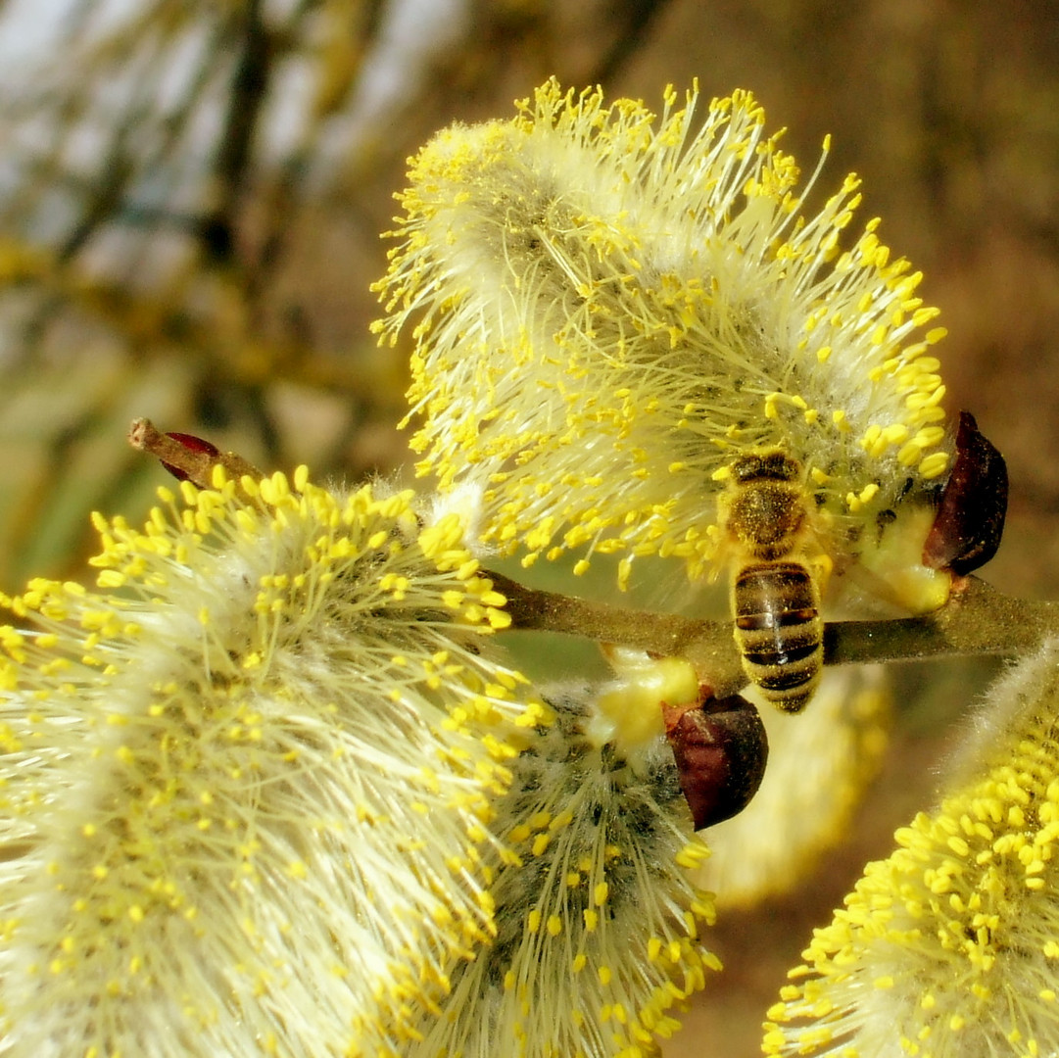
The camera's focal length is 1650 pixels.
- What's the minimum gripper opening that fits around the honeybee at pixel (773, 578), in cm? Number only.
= 0.5
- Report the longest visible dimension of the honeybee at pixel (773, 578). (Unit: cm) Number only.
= 1.3
